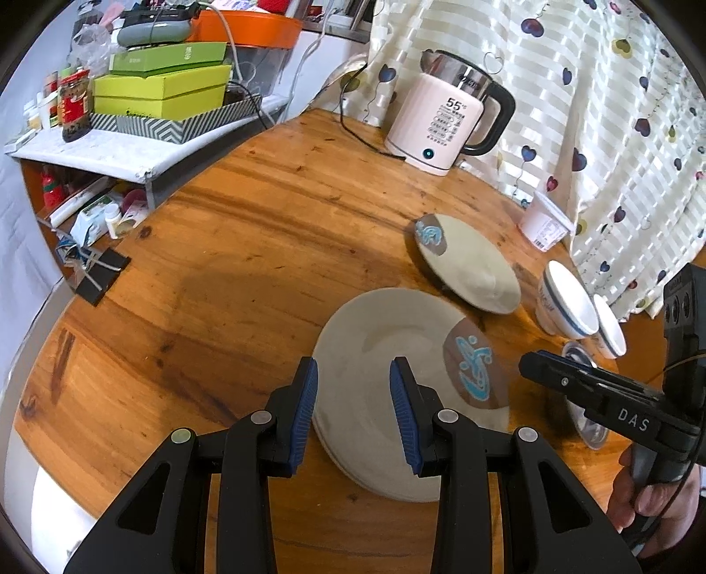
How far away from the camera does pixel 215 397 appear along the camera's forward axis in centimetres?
13.7

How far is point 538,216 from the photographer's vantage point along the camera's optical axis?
42.1 cm

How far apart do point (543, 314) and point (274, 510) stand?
1.110ft

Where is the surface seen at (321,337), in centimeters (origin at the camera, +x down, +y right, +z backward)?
(2.5, -1.8, -16.1)

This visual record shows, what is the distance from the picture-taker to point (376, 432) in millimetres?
140

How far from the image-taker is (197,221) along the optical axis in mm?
210

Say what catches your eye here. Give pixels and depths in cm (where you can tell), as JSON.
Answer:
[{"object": "sage-green plate", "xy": [388, 353]}, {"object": "round wooden table", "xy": [247, 247], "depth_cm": 21.1}, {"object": "cluttered shelf", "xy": [163, 88]}]

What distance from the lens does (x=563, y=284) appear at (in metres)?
0.289

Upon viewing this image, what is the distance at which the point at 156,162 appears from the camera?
24.5 cm

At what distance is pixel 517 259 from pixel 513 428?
29.2cm

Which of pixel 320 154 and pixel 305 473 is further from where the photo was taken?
pixel 320 154

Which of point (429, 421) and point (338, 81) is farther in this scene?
point (338, 81)

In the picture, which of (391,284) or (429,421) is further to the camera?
(391,284)

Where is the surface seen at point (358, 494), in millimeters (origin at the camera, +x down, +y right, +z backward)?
(116, 4, -128)

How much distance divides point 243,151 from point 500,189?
0.649 m

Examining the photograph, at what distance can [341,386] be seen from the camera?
151 millimetres

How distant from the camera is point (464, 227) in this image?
0.327 metres

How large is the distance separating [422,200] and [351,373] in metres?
0.298
